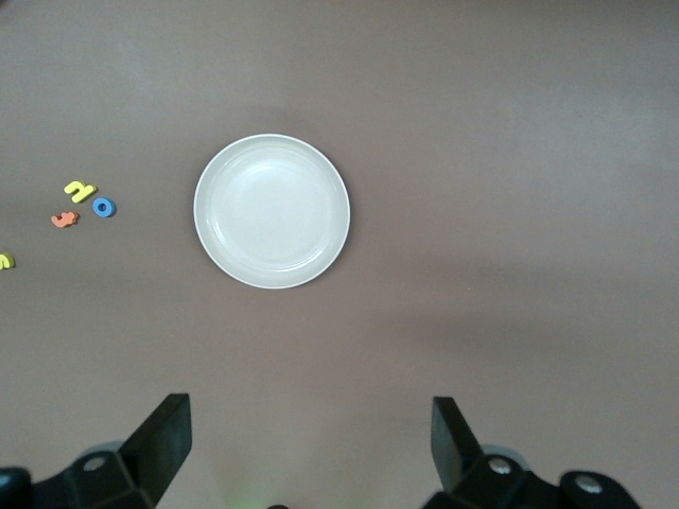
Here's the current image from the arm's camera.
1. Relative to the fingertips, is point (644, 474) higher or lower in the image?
Lower.
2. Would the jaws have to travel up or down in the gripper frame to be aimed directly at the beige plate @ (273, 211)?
Up.
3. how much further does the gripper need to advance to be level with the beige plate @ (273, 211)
About 39.2 cm.
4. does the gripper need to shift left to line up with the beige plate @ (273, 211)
Yes.
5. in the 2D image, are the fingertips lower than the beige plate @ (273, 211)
Yes.
